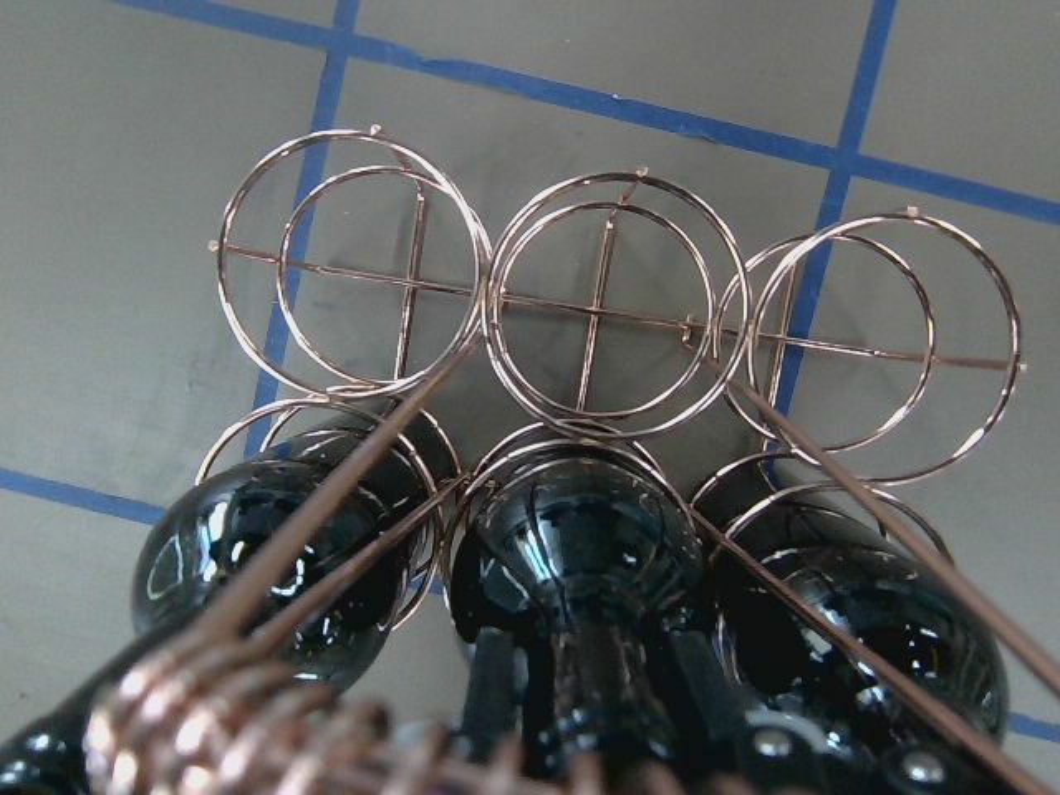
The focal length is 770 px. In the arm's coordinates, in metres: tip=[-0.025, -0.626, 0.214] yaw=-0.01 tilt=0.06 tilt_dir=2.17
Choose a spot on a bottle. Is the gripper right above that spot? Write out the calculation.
Bottle: at (227, 534)
Where the gripper would land: (575, 500)
Error right in the image ≈ -0.095 m
Error up in the image ≈ 0.021 m, after correcting for the viewing angle (in raw pixels, the point is below the landing spot)
Image right, in the arm's axes = (cos(yaw), sin(yaw)) = (cos(-0.01), sin(-0.01)) = (1.000, -0.010)
Image up, in the arm's axes = (-sin(yaw), cos(yaw)) = (0.010, 1.000)
Move = error right × image right + error up × image up = -0.095 × (1.000, -0.010) + 0.021 × (0.010, 1.000) = (-0.095, 0.022) m
New position = tip + move = (-0.025, -0.626) + (-0.095, 0.022) = (-0.120, -0.604) m
Length of the move = √((-0.095)² + 0.022²) = 0.098 m
Lined up (within 0.02 m)? 0.098 ≥ 0.02, so no
